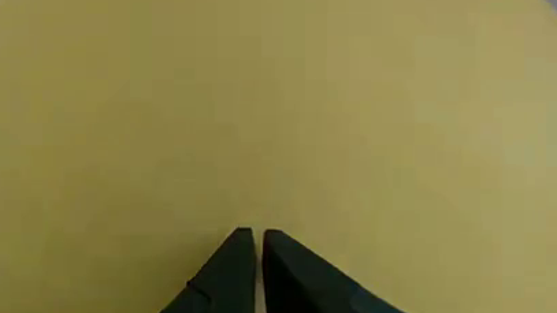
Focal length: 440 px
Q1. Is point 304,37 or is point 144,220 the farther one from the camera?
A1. point 304,37

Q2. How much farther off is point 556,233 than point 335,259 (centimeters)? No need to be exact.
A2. 3 centimetres

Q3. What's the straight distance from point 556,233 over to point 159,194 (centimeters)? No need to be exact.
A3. 13 centimetres

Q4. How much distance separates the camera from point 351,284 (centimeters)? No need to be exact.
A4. 8 centimetres

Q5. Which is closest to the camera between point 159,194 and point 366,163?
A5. point 159,194

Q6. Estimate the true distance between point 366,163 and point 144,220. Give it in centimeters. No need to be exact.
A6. 6 centimetres

